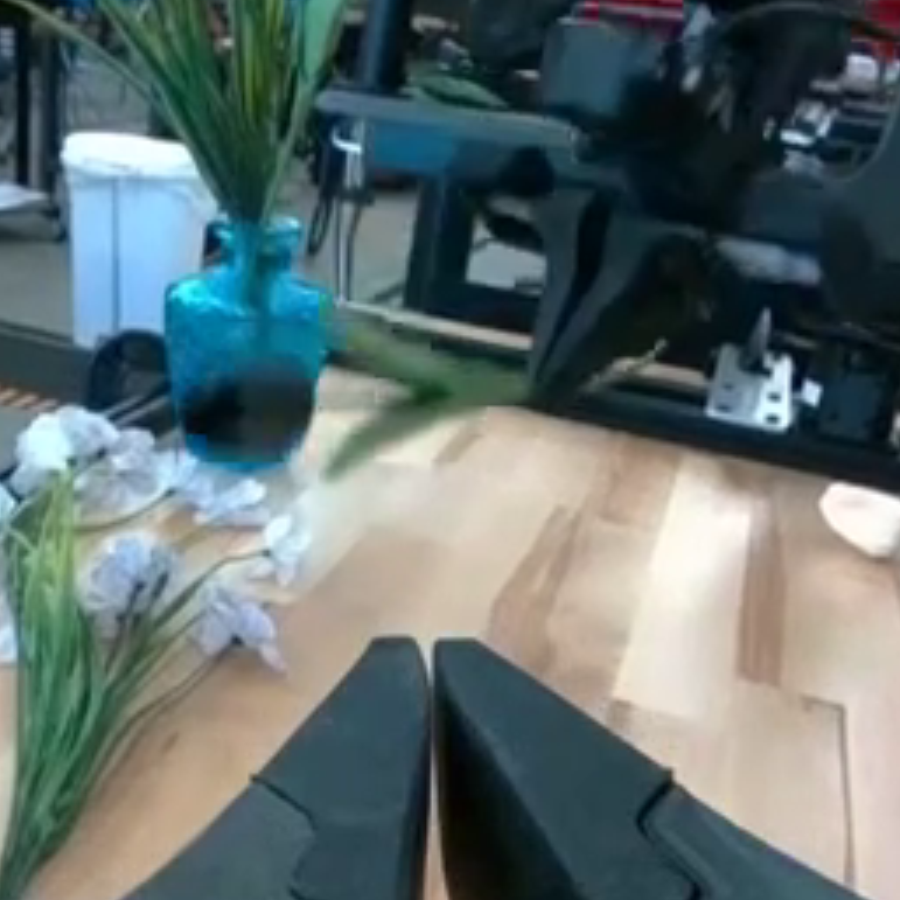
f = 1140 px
Operator: Looking at the blue vase near (243, 313), how wide is it? Tell me briefly.
Robot: About 8.3 cm across.
Operator: How far does the blue vase near (243, 313) extend at its longest? Tell me briefly.
Robot: Somewhere around 12.7 cm.
